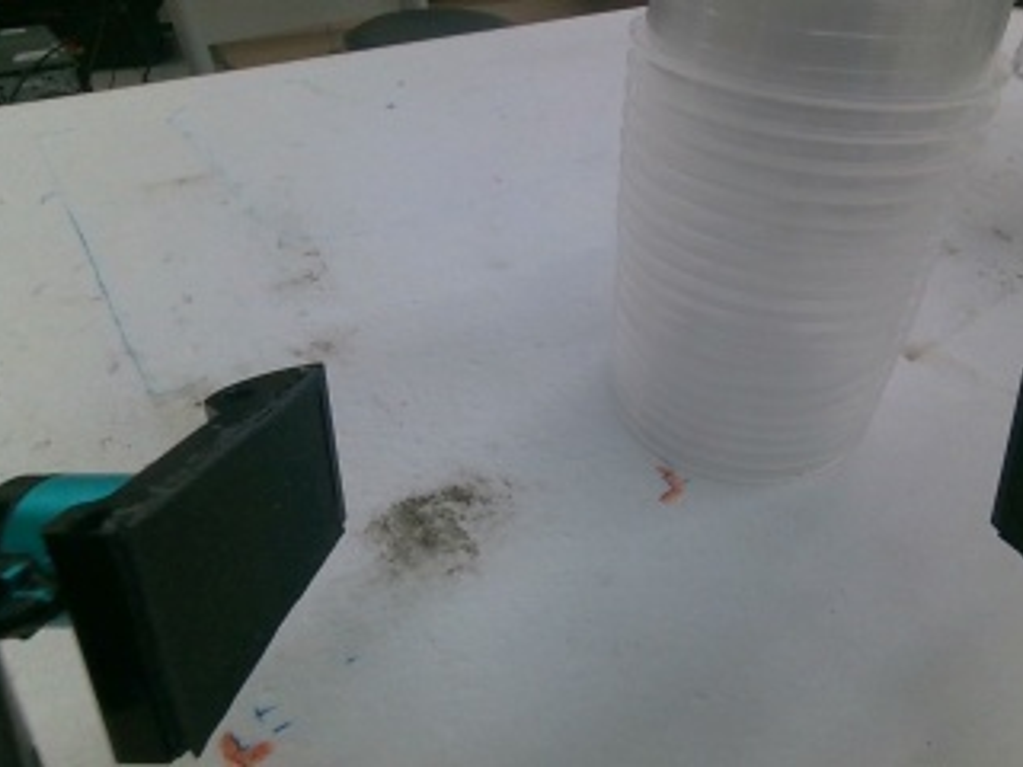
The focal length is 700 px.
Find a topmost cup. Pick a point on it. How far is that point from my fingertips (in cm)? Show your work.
Where the fingertips would meet: pixel (663, 429), depth ≈ 11.4 cm
Topmost cup: pixel (874, 49), depth ≈ 11.0 cm
Ahead = object depth - fingertip depth = 11.0 - 11.4 = -0.4 cm
Right of the fingertips ≈ 3.4 cm
Down from the fingertips ≈ -6.1 cm
Straight-line distance = √(ahead² + right² + down²) = √((-0.4)² + 3.4² + (-6.1)²) = 7.0 cm
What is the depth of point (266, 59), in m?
1.662
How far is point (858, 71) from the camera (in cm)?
11.2
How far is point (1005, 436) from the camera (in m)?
0.184
